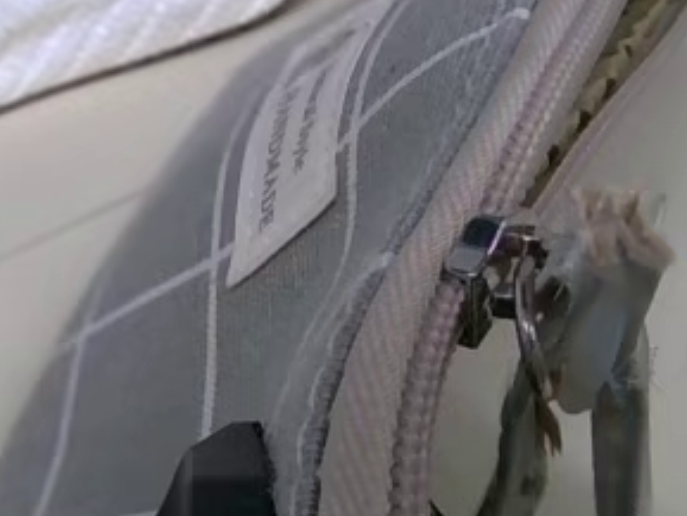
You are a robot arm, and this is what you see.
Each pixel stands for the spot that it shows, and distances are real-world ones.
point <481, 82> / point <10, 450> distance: 10.5 cm
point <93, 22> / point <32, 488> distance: 21.3 cm
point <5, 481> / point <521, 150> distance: 10.5 cm
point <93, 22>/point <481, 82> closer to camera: Point <481, 82>
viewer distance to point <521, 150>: 9.7 cm
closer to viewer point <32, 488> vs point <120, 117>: Point <32, 488>
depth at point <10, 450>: 16.2 cm
